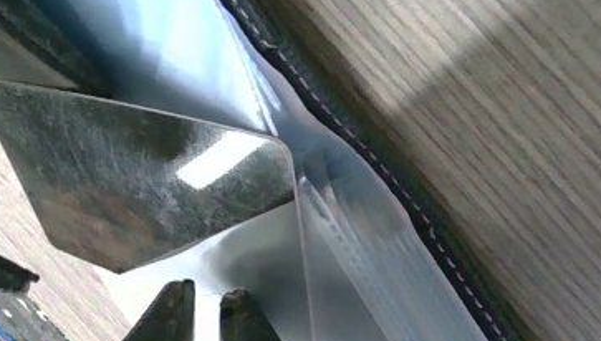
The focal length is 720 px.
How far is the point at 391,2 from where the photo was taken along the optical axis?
11.0 centimetres

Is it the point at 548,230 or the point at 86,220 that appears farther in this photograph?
the point at 86,220

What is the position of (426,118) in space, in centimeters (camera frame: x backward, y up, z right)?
(-11.8, 0.8, 2.0)

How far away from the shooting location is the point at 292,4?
4.74 inches

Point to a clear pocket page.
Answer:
(298, 240)

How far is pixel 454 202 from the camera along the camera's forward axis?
0.411 feet

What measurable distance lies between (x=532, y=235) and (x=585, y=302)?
0.56 inches

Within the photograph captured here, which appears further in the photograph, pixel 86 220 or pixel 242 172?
pixel 86 220

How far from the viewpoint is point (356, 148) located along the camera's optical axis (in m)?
0.12

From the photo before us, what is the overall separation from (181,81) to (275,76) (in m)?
0.02

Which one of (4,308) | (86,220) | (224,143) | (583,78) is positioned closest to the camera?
(583,78)

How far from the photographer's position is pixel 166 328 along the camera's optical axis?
4.43 inches

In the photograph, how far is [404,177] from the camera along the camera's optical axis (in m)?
0.13

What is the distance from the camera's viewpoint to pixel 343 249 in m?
0.12

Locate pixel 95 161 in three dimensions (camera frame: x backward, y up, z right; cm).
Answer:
(-14.9, 0.2, -4.4)

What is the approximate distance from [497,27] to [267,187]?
0.04 meters

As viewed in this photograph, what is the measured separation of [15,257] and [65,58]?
0.531 feet

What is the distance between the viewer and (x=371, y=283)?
0.12 m
